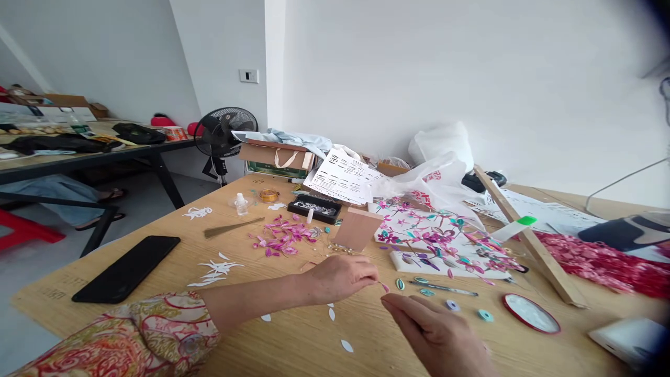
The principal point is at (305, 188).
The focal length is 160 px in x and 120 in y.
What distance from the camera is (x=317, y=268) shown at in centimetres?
23.2

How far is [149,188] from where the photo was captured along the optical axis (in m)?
1.600

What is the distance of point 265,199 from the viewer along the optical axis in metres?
0.582

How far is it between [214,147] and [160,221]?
2.724 ft

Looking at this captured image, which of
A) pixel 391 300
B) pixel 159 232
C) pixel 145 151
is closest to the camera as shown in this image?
pixel 391 300

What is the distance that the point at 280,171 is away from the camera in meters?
0.766

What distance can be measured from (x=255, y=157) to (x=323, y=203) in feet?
1.329

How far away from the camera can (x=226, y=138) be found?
91.8 cm

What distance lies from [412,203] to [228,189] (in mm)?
728

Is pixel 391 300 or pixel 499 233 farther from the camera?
pixel 499 233

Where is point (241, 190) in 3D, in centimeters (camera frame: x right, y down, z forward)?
(-25.0, 1.2, 63.8)

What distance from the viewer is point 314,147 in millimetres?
655

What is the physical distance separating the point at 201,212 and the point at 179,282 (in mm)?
248

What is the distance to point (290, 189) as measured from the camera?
2.168 ft

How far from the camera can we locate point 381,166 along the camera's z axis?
2.620ft

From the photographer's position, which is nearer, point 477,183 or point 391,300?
point 391,300

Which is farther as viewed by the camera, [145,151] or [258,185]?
[145,151]

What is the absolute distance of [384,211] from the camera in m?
0.554

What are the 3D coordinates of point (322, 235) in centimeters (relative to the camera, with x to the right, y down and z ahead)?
(4.7, 17.3, 45.0)

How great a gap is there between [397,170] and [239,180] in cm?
72.1

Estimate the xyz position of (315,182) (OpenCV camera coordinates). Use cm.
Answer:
(3.5, -2.4, 59.5)

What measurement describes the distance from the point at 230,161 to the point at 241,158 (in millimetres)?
508

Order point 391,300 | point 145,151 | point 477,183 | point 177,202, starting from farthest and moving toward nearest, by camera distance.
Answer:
1. point 177,202
2. point 145,151
3. point 477,183
4. point 391,300
